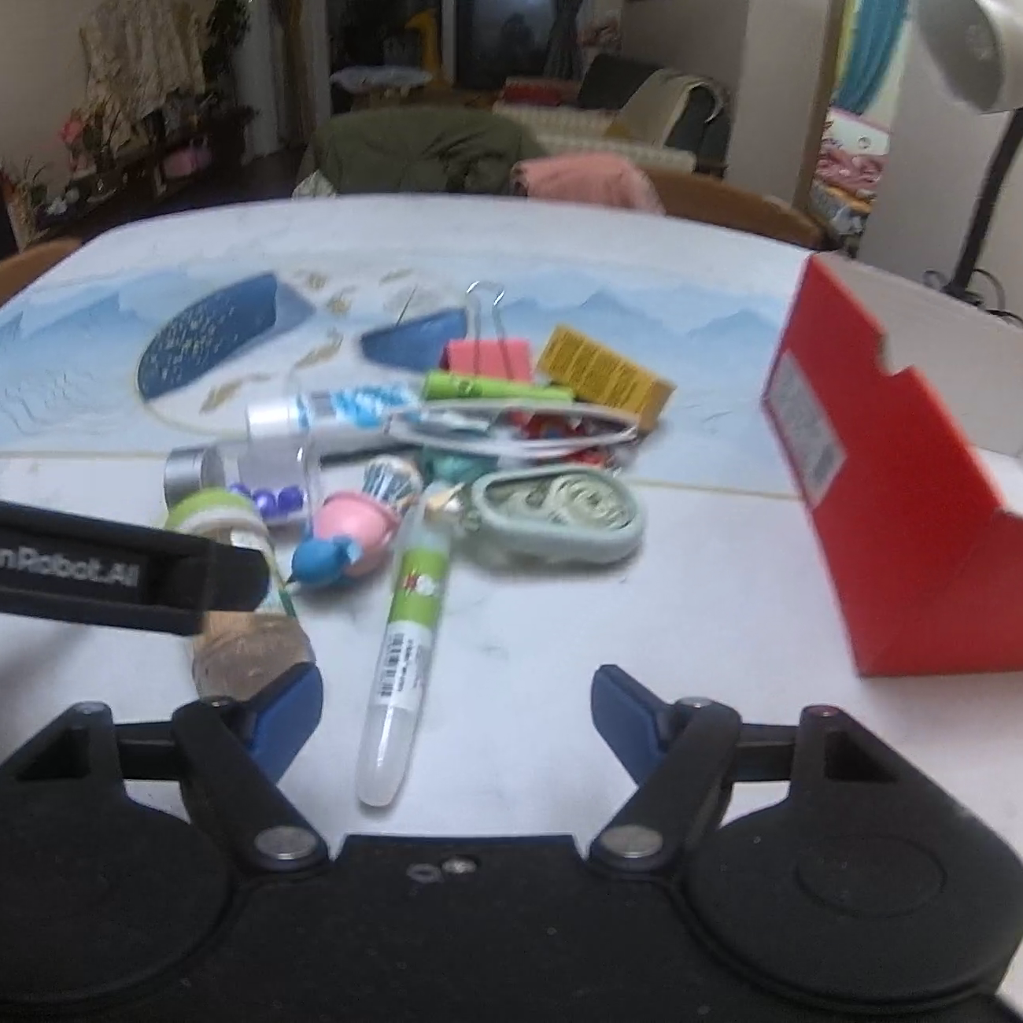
Side to side, the width of the green-and-white tube is about 1.9 cm.
Seen from the camera, the pink-and-blue figurine lies at a depth of 22.8 cm.
distance from the pink-and-blue figurine at (x=348, y=544) to the green-and-white tube at (x=408, y=653) is roughly 4.9 cm
The open red cardboard box at (x=907, y=489) lies at a distance from the pale green tin at (x=552, y=511) of about 15.9 cm.
